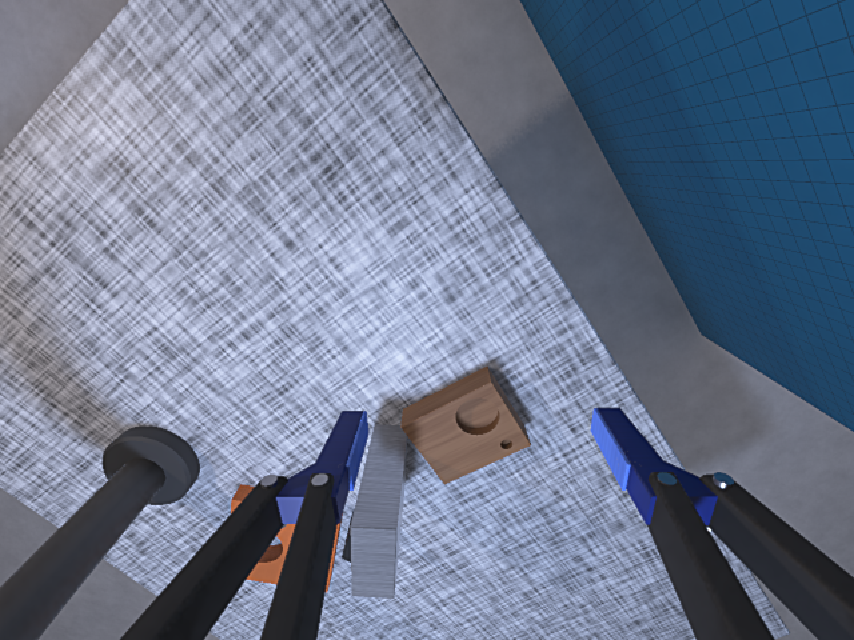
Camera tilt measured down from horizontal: 68°
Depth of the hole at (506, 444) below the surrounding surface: 0.8 centimeters
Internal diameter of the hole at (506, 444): 1.2 centimeters
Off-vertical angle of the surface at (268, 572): 90°
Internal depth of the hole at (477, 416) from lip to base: 1.0 centimeters
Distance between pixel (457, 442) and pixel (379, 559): 11.6 centimeters
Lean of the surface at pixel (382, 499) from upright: 0°
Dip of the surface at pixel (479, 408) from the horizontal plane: 0°
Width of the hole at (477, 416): 4.0 centimeters
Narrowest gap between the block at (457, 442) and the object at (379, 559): 0.6 centimeters
